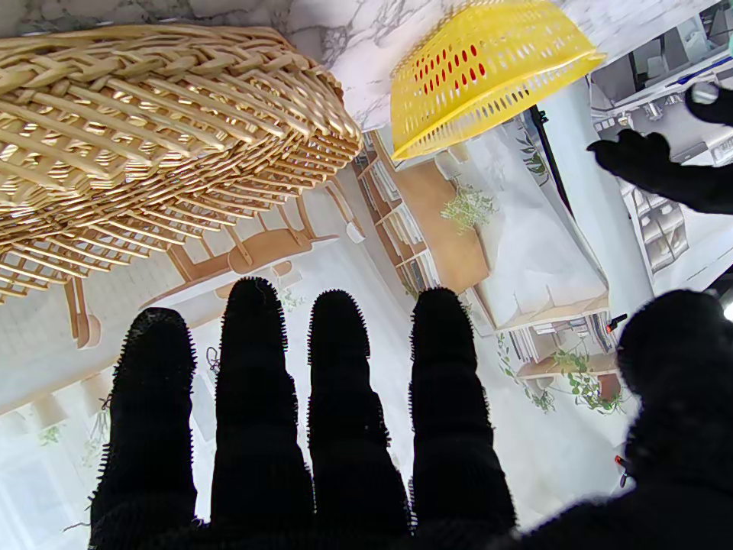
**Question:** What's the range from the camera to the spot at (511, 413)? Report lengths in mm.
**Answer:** About 1046 mm.

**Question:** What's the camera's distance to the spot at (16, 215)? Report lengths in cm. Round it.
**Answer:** It's 29 cm away.

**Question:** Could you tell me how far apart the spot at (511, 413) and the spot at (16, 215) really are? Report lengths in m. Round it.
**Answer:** Looks like 1.05 m.

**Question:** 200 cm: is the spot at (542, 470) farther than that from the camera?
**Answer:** No

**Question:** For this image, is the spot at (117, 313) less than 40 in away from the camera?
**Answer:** Yes

